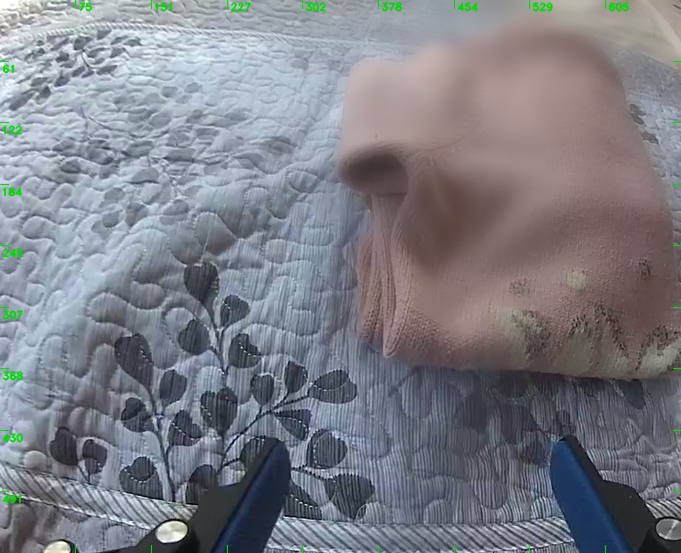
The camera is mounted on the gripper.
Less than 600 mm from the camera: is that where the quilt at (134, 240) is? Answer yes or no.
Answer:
Yes
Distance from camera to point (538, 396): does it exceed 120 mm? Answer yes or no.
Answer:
Yes
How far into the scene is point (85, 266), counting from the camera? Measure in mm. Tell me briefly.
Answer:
Approximately 262 mm.
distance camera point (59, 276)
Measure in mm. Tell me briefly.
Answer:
The camera is 261 mm from point (59, 276).
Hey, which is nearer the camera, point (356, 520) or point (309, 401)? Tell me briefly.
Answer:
Point (356, 520) is nearer the lens.
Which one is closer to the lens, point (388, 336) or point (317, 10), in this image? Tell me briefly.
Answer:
Point (388, 336) is nearer the lens.
